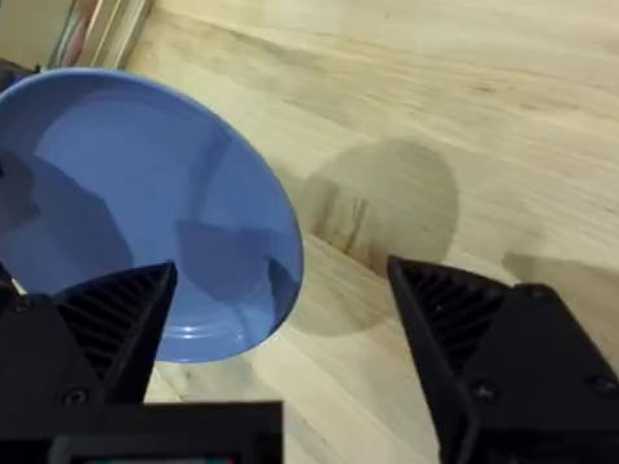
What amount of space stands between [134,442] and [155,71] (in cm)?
54.5

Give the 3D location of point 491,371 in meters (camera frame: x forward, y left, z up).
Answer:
(0.123, -0.046, -0.035)

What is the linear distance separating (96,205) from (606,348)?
0.289 m

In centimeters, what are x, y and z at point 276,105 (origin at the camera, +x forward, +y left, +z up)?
(43.4, 3.1, 11.8)

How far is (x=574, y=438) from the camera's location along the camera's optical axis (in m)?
0.109

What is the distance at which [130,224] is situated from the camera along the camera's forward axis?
10.01 inches

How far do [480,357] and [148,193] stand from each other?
178mm

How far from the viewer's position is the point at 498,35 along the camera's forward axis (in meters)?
0.317

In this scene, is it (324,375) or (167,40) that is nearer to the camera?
(324,375)

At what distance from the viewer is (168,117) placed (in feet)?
0.677

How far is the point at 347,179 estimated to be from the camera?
0.380 m

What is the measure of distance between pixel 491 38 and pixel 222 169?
21.6cm

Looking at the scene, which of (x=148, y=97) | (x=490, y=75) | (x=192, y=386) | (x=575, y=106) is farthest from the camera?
(x=192, y=386)

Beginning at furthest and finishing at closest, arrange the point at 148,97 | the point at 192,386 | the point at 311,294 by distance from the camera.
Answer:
1. the point at 192,386
2. the point at 311,294
3. the point at 148,97

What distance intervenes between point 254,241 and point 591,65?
0.222 meters

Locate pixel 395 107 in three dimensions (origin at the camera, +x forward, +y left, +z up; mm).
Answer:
(359, -64, 94)

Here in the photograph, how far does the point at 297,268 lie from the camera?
0.219m

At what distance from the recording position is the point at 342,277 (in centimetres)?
37.7

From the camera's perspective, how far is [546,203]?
29.3 centimetres

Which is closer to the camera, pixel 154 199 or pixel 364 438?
pixel 154 199

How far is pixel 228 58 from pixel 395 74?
0.198 metres

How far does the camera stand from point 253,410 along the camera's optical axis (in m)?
0.103

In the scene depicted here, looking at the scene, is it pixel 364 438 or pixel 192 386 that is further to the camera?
pixel 192 386
